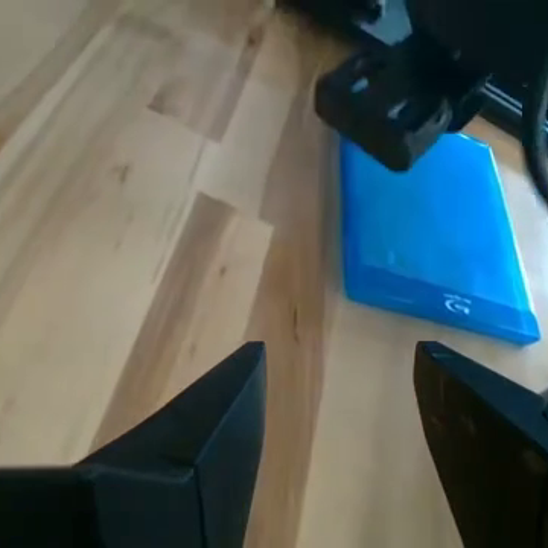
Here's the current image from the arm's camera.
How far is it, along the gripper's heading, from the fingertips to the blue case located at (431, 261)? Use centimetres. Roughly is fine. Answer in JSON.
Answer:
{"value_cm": 18}
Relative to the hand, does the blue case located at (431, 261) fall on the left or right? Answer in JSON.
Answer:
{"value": "right"}
